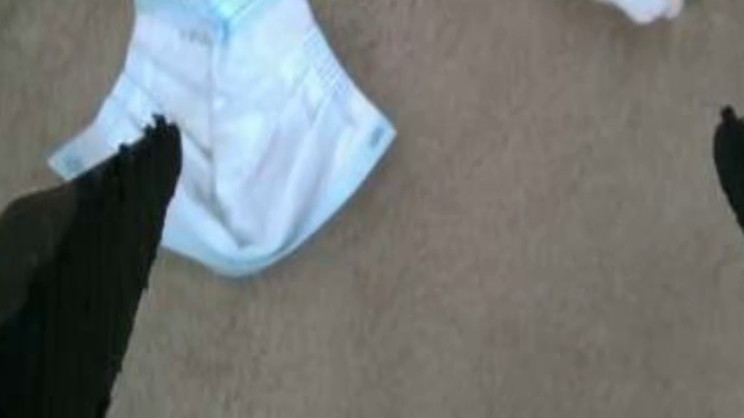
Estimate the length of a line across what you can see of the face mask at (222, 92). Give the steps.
Physical span ~ 11.6 cm
Opposite edges: (131, 31), (360, 185)
Span in the image = sqrt((360 - 131)**2 + (185 - 31)**2) = 276 px
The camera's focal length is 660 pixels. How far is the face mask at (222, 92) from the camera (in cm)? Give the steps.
Depth = focal length * physical span / span in the image = 660 * 11.6 / 276 = 27.7 cm
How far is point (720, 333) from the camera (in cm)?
26.6
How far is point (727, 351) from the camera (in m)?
0.265
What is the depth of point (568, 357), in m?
0.267
